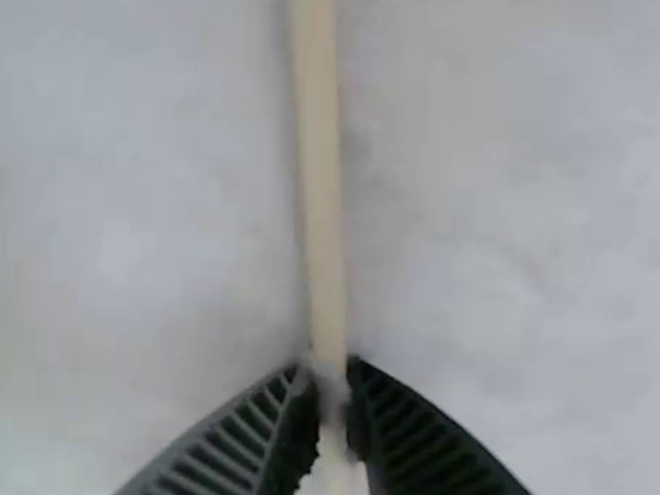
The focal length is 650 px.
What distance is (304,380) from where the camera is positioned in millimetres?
114

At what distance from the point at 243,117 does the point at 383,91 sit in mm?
19

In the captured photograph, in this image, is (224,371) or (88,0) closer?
(88,0)

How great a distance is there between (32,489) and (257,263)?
0.073m

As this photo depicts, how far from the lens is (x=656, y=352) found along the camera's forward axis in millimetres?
116

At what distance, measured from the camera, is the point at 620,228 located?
100 mm

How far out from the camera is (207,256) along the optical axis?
0.102 m

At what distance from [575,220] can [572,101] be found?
2.0 centimetres

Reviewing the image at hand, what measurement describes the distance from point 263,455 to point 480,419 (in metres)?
0.046

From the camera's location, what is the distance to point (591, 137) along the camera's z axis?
9.1 cm

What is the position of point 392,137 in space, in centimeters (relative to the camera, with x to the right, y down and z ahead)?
(0.9, -1.5, 9.0)

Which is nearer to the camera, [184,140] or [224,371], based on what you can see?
[184,140]

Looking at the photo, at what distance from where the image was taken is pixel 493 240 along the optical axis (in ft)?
0.330

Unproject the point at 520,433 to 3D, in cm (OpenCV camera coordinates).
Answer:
(3.8, 3.7, 12.7)

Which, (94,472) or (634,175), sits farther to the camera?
(94,472)

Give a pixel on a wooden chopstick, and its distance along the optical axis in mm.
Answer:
[314, 129], 91 mm

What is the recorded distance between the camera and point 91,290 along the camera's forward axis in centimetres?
10.5

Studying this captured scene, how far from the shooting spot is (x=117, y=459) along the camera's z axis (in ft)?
0.416
